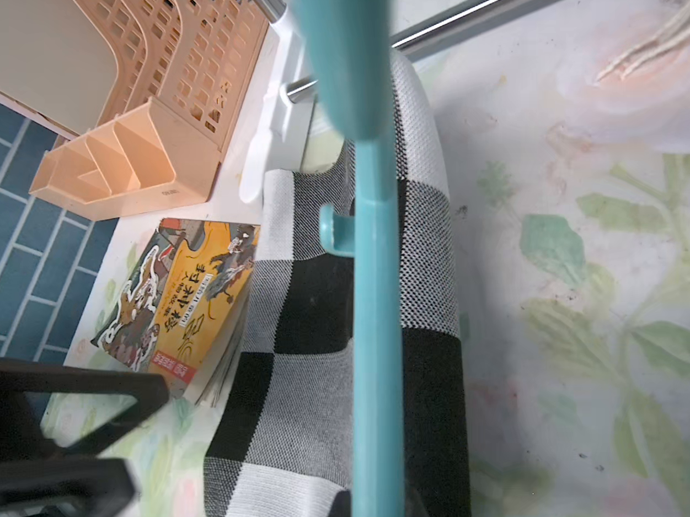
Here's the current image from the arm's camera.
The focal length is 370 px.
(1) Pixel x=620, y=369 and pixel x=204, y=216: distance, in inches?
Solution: 16.9 inches
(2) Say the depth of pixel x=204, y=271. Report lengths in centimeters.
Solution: 40.2 centimeters
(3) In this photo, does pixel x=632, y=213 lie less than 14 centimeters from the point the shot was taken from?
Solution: No
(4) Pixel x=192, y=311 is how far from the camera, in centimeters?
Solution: 37.8 centimeters
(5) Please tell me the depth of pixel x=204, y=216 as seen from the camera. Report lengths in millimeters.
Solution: 463 millimeters
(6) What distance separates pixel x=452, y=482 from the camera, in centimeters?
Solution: 13.9 centimeters
